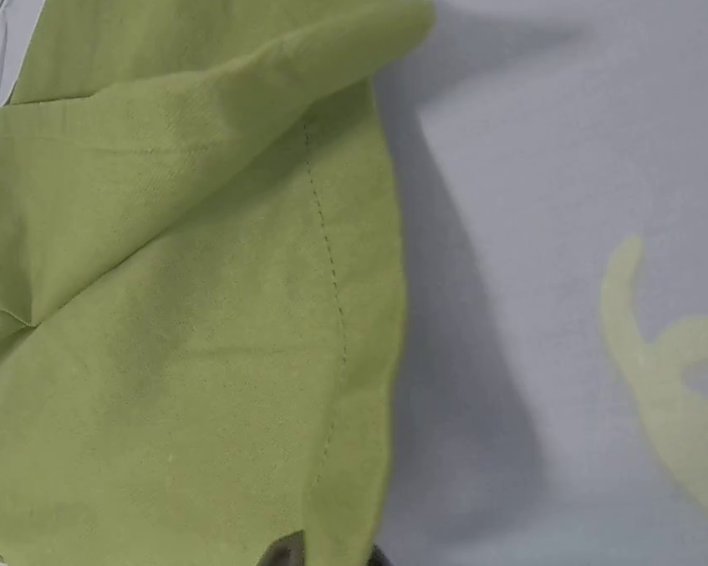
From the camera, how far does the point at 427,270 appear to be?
85mm

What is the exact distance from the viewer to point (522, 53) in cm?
7.6

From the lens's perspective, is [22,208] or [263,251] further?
[22,208]

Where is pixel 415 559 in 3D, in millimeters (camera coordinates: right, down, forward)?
(14, 58, 80)

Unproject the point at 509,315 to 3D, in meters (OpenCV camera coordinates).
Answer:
(0.028, 0.006, 0.076)

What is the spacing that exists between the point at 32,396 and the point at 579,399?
20.3 centimetres

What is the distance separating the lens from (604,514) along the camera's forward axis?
2.46 inches

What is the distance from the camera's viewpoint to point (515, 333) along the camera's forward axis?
7.5cm

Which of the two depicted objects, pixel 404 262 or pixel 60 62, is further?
pixel 60 62

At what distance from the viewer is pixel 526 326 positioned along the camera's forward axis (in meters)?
0.074

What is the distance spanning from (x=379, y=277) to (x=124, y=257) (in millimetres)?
89

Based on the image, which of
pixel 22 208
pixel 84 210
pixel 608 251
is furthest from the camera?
pixel 22 208

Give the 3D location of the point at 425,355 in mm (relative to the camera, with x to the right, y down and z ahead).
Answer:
(14, 14, 84)

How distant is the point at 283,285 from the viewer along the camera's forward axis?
99mm

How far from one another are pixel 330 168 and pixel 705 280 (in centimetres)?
7.4

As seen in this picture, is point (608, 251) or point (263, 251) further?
point (263, 251)

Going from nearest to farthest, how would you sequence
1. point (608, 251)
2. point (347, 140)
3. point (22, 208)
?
point (608, 251) → point (347, 140) → point (22, 208)

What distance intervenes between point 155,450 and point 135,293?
50 millimetres

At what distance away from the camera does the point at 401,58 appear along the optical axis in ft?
0.295

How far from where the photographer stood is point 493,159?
0.259ft

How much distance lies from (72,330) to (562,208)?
158 mm

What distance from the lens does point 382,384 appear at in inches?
3.26

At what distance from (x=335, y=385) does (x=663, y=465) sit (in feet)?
0.208
